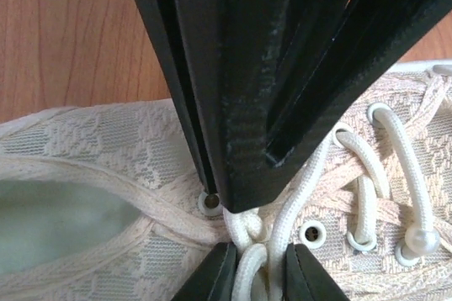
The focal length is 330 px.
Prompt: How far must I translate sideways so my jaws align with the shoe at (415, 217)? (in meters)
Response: 0.046 right

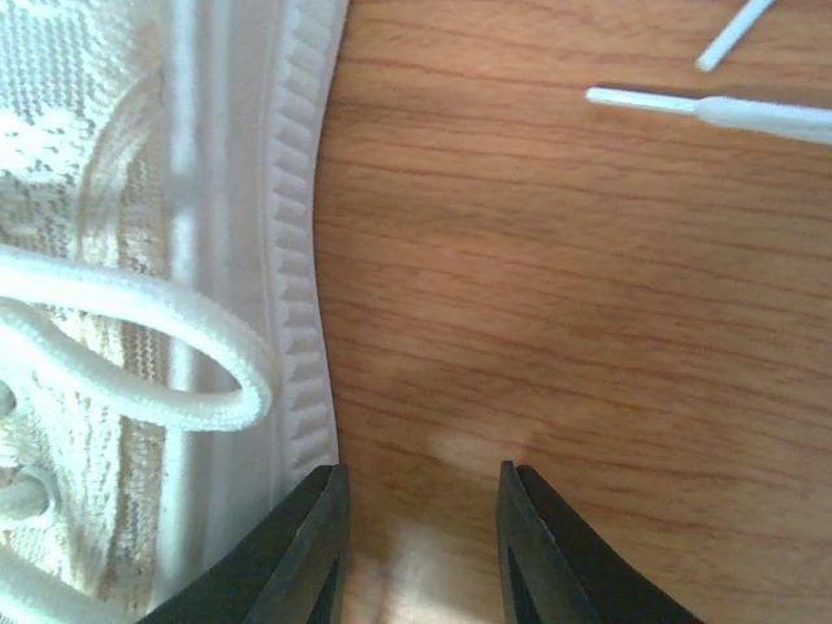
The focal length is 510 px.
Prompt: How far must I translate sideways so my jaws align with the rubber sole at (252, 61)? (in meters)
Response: 0.031 left

